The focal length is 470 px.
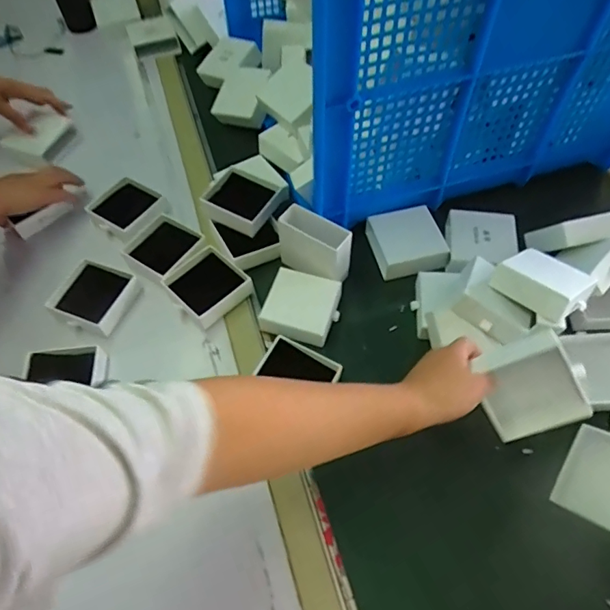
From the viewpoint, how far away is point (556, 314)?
52.6 cm

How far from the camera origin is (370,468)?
55.3 cm

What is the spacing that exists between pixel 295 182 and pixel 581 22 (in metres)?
0.395

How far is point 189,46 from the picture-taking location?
115.4 cm

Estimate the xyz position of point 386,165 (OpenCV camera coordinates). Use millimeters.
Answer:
(113, -193, 657)

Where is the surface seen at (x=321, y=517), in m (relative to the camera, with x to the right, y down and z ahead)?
(0.018, 0.231, 0.515)

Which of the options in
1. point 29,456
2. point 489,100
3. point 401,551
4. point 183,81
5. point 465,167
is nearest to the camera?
point 29,456

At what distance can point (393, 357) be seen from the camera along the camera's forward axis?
2.063 ft

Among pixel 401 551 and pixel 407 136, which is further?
pixel 407 136

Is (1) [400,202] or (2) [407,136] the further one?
(1) [400,202]

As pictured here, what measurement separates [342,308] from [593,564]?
1.292ft

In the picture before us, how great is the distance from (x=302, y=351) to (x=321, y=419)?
0.195 m

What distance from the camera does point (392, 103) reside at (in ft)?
1.866

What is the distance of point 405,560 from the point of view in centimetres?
52.3

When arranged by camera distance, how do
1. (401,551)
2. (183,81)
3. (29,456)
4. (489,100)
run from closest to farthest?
(29,456)
(401,551)
(489,100)
(183,81)

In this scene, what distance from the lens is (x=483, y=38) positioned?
1.724ft

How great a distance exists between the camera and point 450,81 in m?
0.572

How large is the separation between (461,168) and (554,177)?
0.190m

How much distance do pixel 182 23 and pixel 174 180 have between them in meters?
0.359

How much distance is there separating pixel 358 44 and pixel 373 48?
25 mm

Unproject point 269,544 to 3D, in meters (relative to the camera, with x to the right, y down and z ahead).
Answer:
(-0.037, 0.250, 0.494)

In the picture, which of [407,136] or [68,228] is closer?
[407,136]

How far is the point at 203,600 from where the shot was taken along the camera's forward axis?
0.473 m
